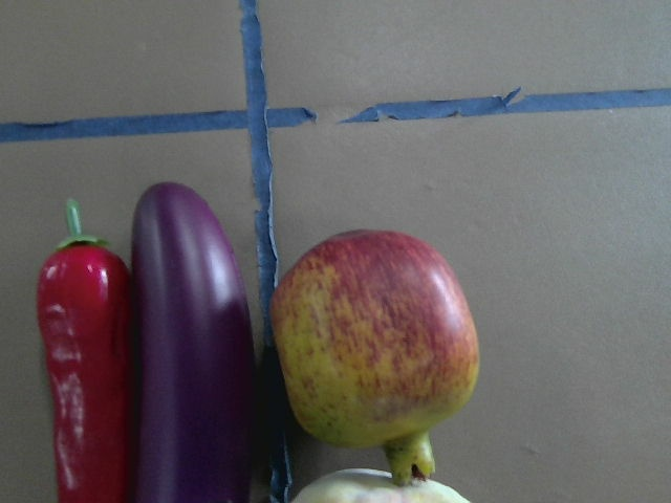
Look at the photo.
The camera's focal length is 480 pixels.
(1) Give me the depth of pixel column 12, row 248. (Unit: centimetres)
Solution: About 21.4 centimetres.
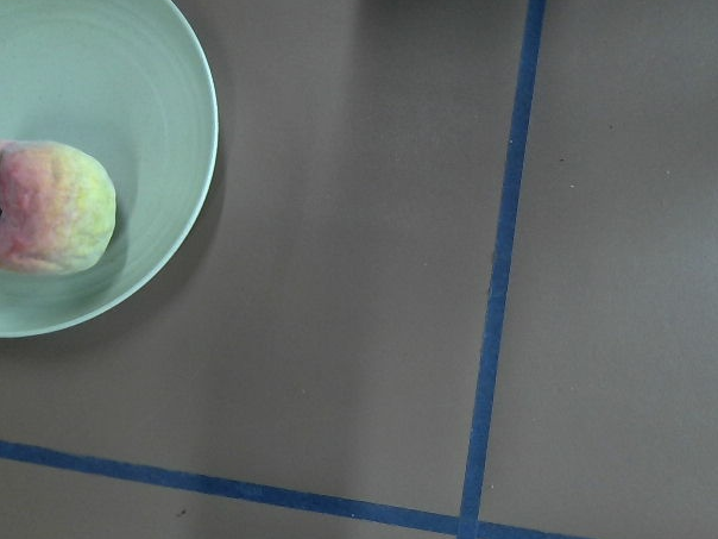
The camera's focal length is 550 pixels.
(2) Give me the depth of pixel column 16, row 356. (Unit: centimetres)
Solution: About 32.7 centimetres.
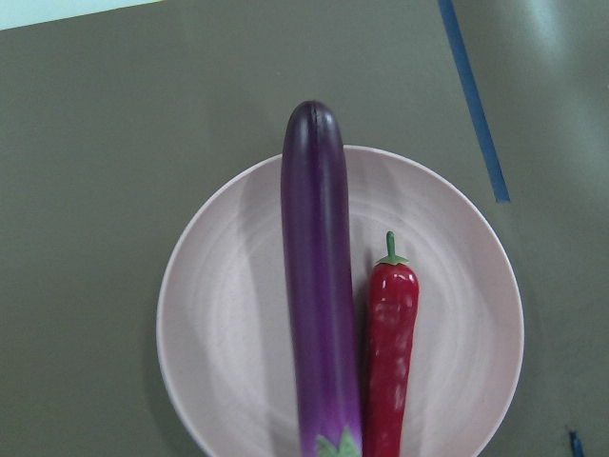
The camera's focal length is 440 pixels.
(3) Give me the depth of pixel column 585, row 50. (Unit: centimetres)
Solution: About 33.8 centimetres.
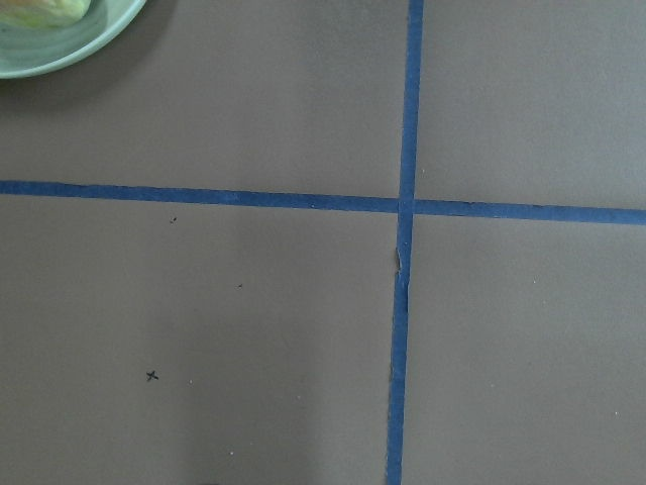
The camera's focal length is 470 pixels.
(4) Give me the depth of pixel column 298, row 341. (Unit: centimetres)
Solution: About 31.8 centimetres.
